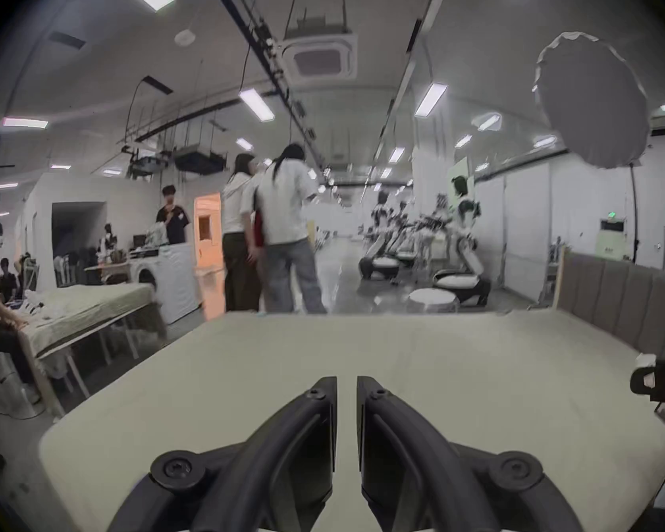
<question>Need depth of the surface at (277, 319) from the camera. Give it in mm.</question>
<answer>~1062 mm</answer>
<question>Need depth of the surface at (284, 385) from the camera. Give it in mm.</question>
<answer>~555 mm</answer>
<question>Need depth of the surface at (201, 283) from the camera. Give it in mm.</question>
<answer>~4155 mm</answer>
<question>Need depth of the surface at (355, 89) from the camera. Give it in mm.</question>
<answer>~5192 mm</answer>
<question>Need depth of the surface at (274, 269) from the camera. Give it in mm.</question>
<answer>~1812 mm</answer>
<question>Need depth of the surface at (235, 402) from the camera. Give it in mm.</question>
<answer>~468 mm</answer>
